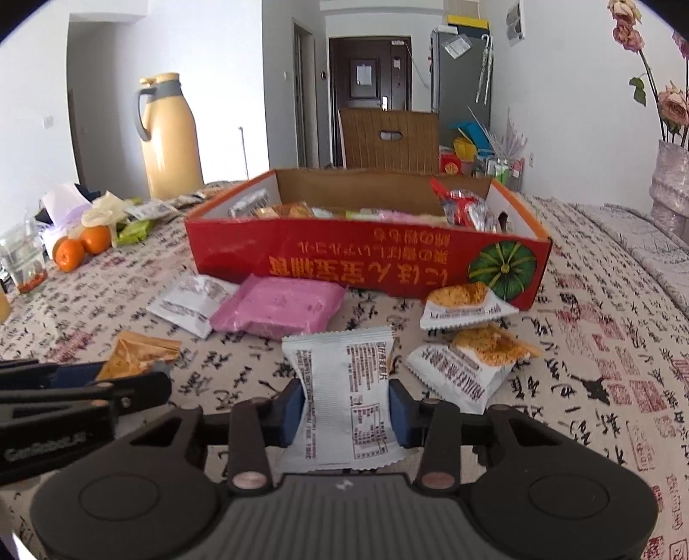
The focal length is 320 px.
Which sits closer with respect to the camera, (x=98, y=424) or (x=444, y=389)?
(x=98, y=424)

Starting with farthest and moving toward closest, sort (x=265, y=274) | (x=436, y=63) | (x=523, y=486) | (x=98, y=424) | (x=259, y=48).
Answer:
(x=436, y=63) > (x=259, y=48) > (x=265, y=274) > (x=98, y=424) > (x=523, y=486)

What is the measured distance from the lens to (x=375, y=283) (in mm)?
266

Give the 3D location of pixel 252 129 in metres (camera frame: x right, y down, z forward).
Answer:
(-0.816, -1.589, 2.387)

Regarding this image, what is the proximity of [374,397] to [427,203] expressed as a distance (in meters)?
0.370

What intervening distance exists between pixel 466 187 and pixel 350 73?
4595 millimetres

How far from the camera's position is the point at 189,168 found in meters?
0.607

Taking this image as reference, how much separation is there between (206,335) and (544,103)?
191.6 centimetres

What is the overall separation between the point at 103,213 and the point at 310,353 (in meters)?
0.510

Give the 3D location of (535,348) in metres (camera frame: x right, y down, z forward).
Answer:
(0.130, 0.026, 0.192)

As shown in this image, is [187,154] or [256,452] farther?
[187,154]

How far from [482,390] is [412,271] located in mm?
116

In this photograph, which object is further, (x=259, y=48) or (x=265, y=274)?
(x=259, y=48)

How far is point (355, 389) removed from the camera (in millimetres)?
125

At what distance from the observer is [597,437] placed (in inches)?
5.62

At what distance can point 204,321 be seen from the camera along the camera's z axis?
239 millimetres

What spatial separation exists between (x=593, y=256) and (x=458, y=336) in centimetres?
33.0

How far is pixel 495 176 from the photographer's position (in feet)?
5.590

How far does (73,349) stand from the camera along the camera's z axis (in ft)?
0.713

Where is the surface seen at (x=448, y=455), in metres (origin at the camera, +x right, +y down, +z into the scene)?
(0.023, 0.033, 0.065)

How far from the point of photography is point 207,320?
23.9 cm

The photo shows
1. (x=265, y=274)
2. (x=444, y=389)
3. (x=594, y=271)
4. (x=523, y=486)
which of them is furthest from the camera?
(x=594, y=271)

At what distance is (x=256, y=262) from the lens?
0.277 m
